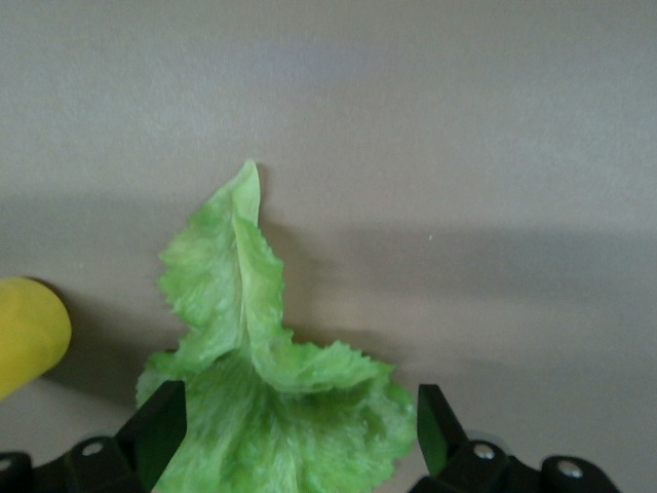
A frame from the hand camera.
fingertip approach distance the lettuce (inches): 0.7
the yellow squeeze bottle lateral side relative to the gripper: left
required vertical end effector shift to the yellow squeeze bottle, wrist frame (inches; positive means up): +1.1
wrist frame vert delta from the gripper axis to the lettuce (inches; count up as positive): -0.8
